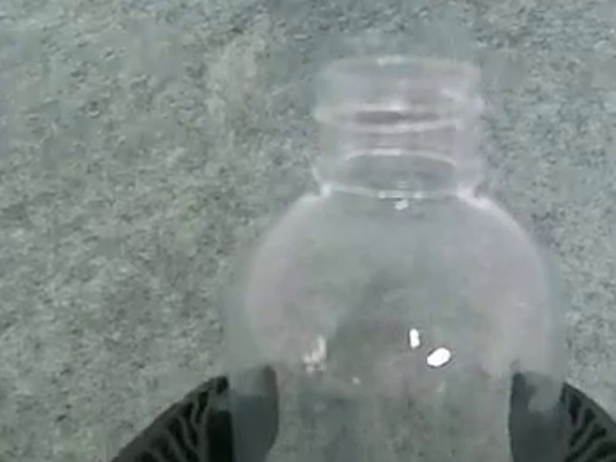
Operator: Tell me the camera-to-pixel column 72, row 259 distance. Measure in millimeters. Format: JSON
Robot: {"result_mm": 236}
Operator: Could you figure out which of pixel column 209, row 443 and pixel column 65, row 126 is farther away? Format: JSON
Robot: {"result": "pixel column 65, row 126"}
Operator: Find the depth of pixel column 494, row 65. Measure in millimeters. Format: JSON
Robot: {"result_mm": 268}
